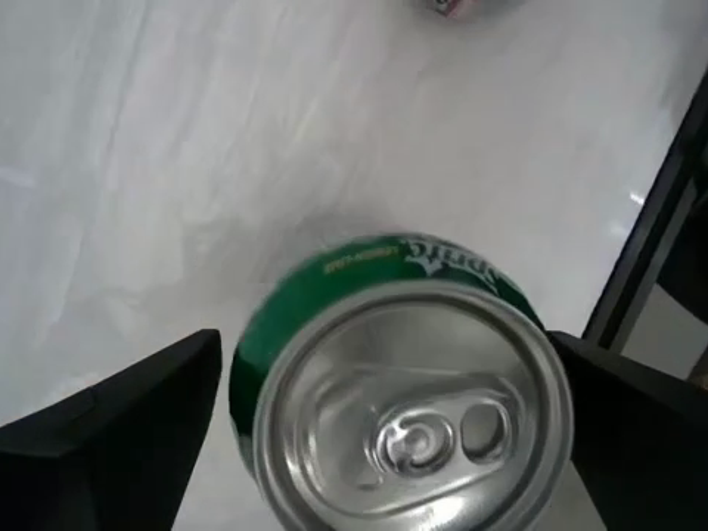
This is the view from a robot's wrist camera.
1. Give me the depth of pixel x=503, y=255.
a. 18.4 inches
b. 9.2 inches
b. 9.2 inches
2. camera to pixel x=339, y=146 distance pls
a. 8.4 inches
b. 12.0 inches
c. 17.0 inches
a. 8.4 inches
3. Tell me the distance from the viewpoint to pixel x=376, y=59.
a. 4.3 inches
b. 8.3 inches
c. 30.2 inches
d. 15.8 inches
b. 8.3 inches
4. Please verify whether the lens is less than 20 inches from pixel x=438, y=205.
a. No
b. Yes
b. Yes
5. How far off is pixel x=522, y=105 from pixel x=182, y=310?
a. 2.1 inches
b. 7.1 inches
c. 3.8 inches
b. 7.1 inches
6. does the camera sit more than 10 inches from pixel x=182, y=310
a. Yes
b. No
b. No
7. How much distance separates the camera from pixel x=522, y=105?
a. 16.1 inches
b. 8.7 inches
b. 8.7 inches
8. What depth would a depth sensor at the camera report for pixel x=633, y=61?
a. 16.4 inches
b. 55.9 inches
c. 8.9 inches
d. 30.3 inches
c. 8.9 inches
